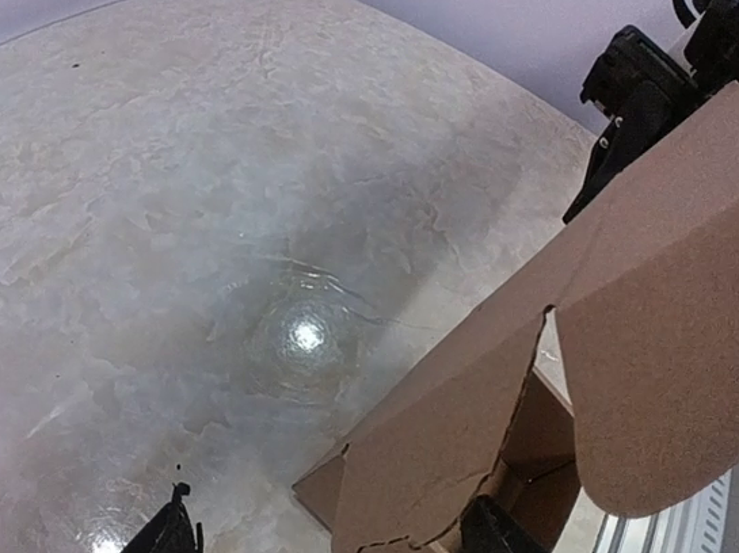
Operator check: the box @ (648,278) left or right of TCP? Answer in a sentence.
To bring the tool in line with the box @ (648,278), nudge it right.
